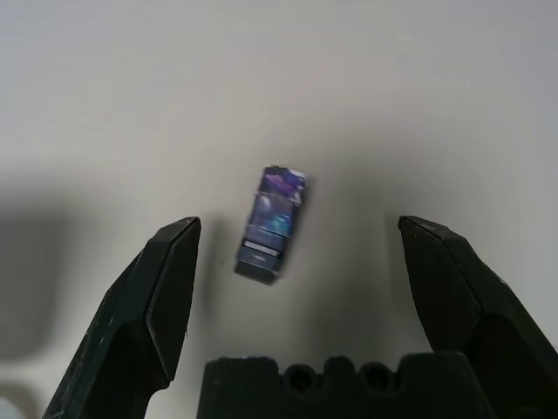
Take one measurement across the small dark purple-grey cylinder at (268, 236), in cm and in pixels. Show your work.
Real size ≈ 4.6 cm
Edges: (254, 280), (290, 169)
Size in the image = √((290 - 254)² + (280 - 169)²) = 117 px
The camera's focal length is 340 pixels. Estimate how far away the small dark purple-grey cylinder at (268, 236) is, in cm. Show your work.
Distance = focal length · real size / size in the image = 340 · 4.6 / 117 = 13.4 cm
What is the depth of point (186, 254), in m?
0.110
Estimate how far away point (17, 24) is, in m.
0.165
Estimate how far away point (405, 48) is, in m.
0.165
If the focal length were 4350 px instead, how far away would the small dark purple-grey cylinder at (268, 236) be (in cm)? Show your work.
Distance = focal length · real size / size in the image = 4350 · 4.6 / 117 = 171.0 cm
